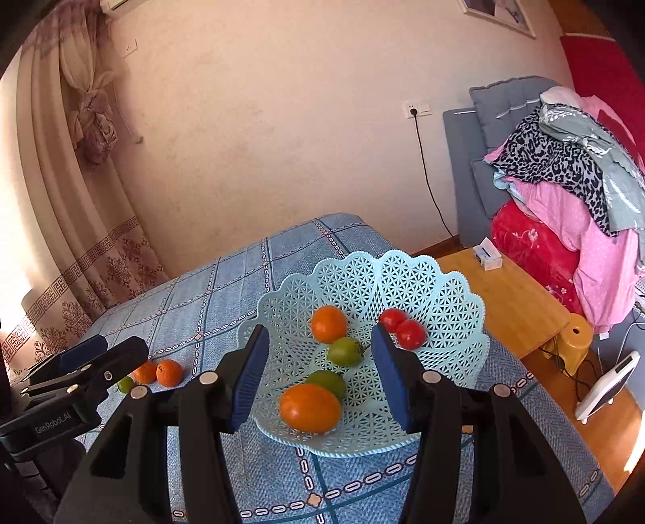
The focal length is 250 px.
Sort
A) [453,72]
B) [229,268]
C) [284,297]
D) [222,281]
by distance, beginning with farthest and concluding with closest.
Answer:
1. [453,72]
2. [229,268]
3. [222,281]
4. [284,297]

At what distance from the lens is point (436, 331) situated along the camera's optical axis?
20.7 cm

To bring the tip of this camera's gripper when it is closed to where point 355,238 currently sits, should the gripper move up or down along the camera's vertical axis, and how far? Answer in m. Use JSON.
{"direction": "up", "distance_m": 0.084}

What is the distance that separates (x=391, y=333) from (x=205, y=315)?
0.295 meters

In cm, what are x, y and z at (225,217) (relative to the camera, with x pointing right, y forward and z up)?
(-45.8, 113.3, 23.5)

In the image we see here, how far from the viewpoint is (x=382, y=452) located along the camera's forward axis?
0.457ft

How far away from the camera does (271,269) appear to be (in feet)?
1.402

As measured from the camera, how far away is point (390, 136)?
3.665 ft

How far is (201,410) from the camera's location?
5.9cm

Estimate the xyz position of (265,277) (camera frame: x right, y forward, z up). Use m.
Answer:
(-0.091, 0.412, -0.019)

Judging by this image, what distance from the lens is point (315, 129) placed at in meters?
1.036

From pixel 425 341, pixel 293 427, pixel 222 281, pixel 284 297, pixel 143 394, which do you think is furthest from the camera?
pixel 222 281

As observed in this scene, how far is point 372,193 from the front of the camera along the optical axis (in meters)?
1.241

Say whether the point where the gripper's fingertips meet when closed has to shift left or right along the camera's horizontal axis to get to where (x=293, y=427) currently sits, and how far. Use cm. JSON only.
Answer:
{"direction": "left", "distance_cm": 1.9}

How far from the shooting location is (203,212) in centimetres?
109.4

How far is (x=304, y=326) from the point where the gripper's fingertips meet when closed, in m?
0.142

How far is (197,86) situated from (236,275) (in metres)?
0.994

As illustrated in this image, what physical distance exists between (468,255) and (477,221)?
418mm

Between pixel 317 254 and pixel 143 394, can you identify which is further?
pixel 317 254

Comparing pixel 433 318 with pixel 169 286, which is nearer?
pixel 433 318

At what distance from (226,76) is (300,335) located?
3.824ft

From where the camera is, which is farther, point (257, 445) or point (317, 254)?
point (317, 254)

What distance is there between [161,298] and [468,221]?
1556mm

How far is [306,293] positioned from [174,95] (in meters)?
1.173

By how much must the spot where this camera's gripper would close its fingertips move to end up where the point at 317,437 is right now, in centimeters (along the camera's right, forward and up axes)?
(-0.3, 1.0, -7.9)

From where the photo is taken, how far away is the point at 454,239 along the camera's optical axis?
58.25 inches

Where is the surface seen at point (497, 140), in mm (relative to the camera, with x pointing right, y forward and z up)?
(974, 968, 691)
